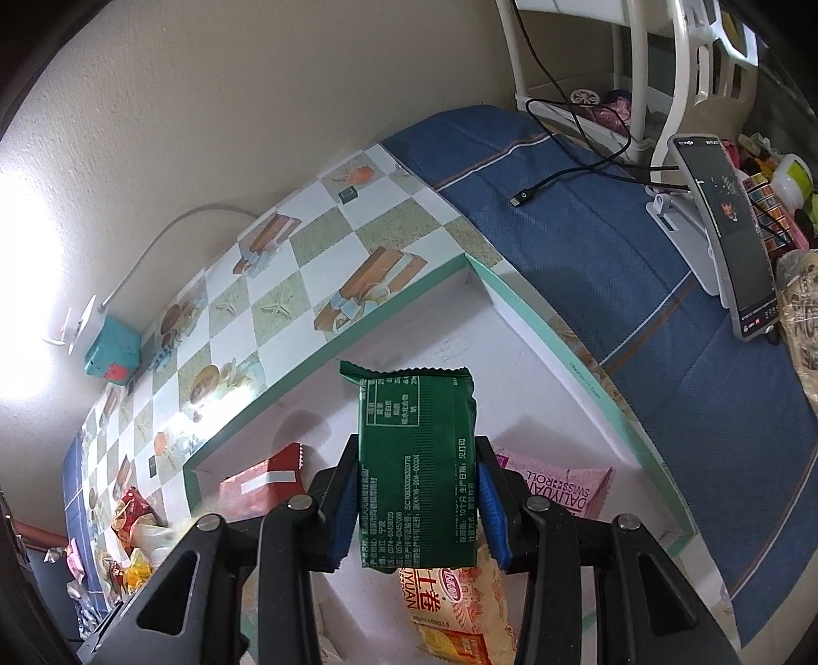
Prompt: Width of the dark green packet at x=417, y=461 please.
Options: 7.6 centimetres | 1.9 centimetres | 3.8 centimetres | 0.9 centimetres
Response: 3.8 centimetres

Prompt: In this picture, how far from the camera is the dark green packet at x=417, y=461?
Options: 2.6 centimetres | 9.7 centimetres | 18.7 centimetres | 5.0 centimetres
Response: 9.7 centimetres

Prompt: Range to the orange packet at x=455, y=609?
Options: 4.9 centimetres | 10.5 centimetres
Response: 10.5 centimetres

